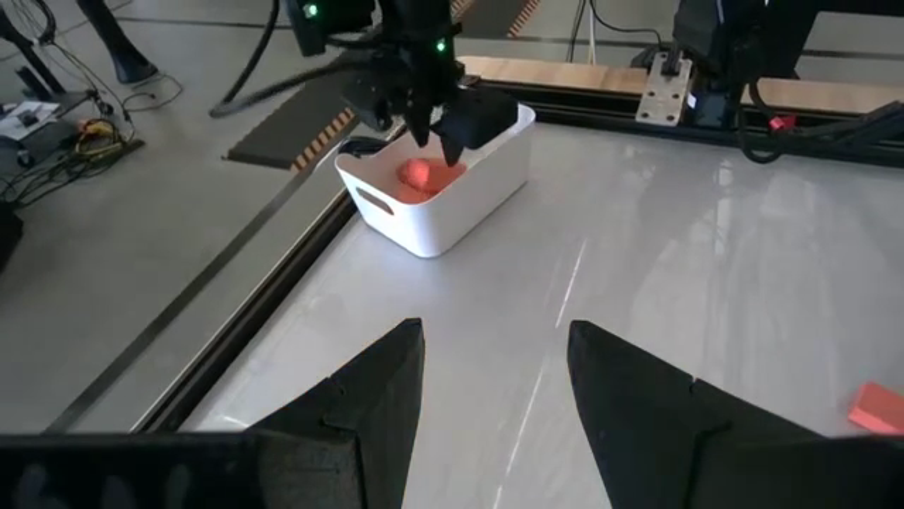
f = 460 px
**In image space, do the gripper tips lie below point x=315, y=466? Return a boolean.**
False

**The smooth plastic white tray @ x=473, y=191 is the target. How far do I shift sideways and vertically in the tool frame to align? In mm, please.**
right by 7, down by 40

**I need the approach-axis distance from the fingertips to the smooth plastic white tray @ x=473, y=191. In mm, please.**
367

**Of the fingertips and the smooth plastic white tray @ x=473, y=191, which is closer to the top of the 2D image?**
The smooth plastic white tray @ x=473, y=191

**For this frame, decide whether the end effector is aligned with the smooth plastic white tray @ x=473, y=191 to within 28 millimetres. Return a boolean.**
False

